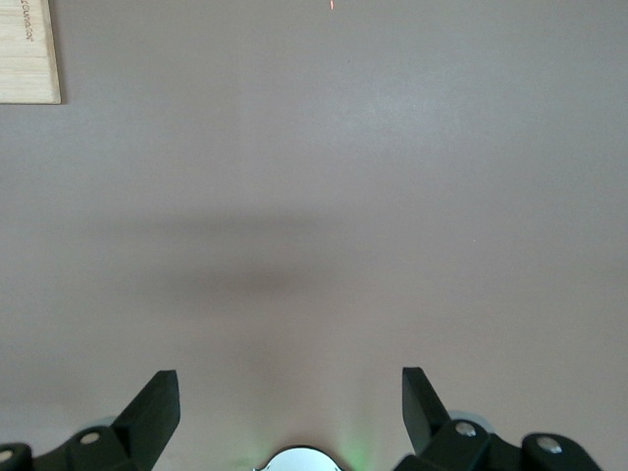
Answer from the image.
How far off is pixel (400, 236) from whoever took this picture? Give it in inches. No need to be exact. approx. 24 inches
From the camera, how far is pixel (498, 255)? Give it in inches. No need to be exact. approx. 24 inches
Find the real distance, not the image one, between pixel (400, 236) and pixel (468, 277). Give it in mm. approx. 131 millimeters
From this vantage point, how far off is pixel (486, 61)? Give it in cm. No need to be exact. approx. 55 centimeters
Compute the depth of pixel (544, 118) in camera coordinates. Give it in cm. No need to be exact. approx. 56 centimeters
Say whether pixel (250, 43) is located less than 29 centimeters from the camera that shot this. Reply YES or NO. NO
